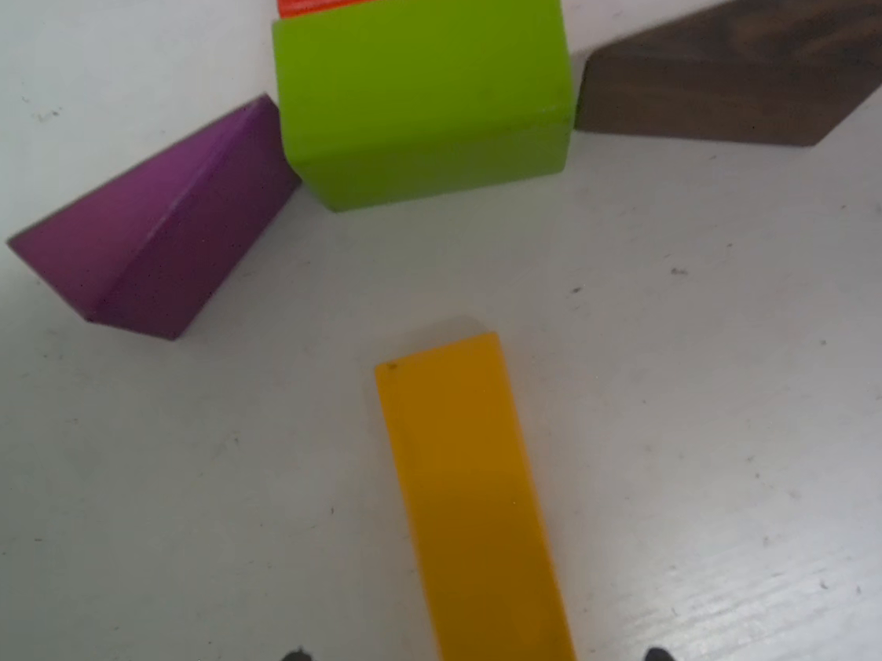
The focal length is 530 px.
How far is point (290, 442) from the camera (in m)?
0.13
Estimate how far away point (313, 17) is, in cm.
11.0
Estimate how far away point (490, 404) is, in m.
0.12
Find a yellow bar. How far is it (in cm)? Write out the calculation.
Position in the image: (483, 560)
Edges: (421, 581), (550, 550)
Apparent span = √((550 − 421)² + (581 − 550)²) = 133 px
Actual span ≈ 2.9 cm
Distance = focal length × actual span / apparent span = 530 × 2.9 / 133 = 11.6 cm
